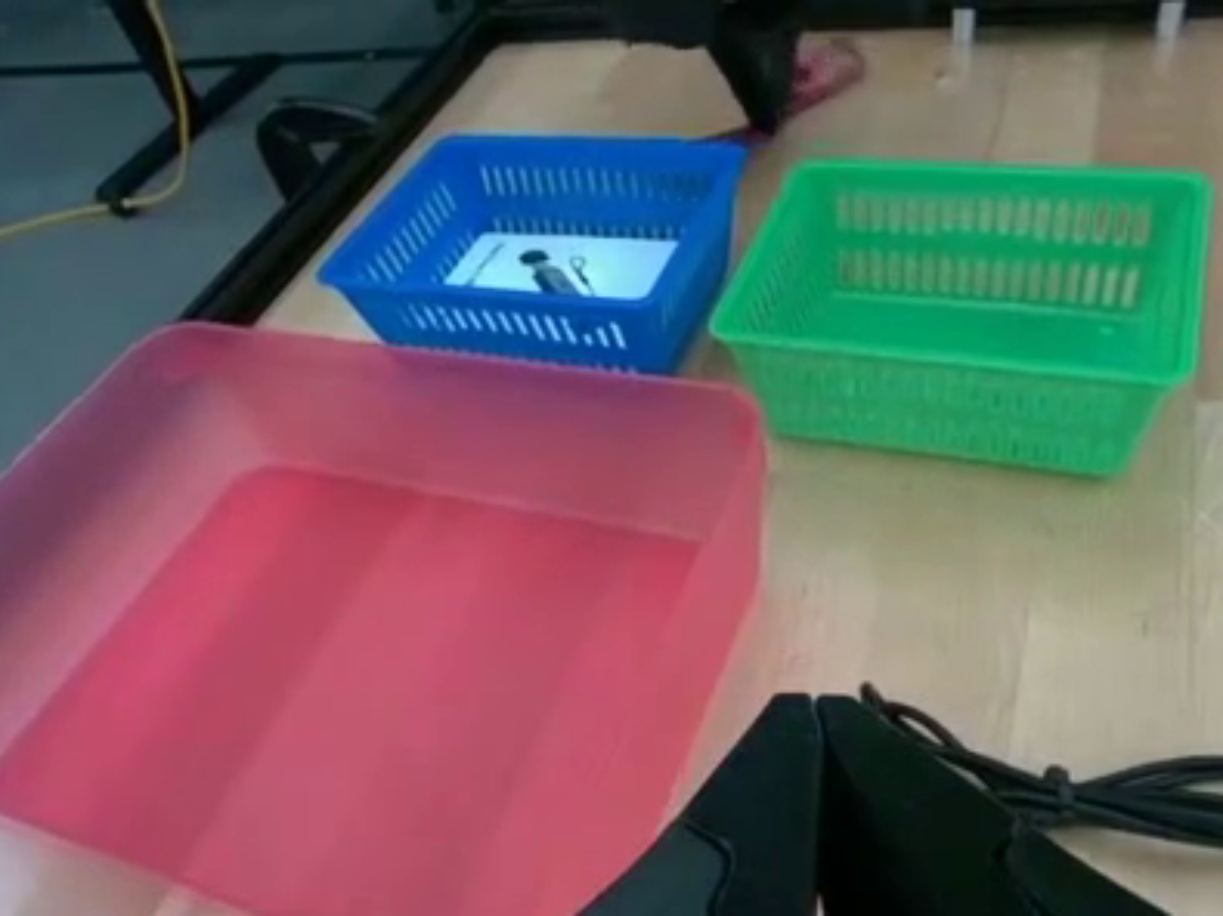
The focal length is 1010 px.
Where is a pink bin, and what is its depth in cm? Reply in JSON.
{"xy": [298, 645], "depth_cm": 35.8}
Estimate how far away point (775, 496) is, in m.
0.367
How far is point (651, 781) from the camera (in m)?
0.279
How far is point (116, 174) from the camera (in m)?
2.690
